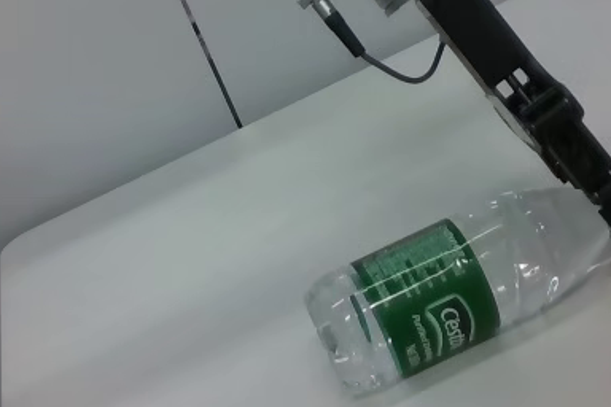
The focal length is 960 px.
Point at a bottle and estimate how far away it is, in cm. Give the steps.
Position in the image: (414, 304)
Edge pixels: (436, 223), (489, 337)
Size in the image = sqrt((489 - 436)^2 + (337 - 223)^2) = 126 px
Physical size ≈ 6.0 cm
Depth = focal length * physical size / size in the image = 960 * 6.0 / 126 = 45.7 cm
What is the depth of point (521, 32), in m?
0.843
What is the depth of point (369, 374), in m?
0.459
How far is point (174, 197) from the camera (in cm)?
80.0
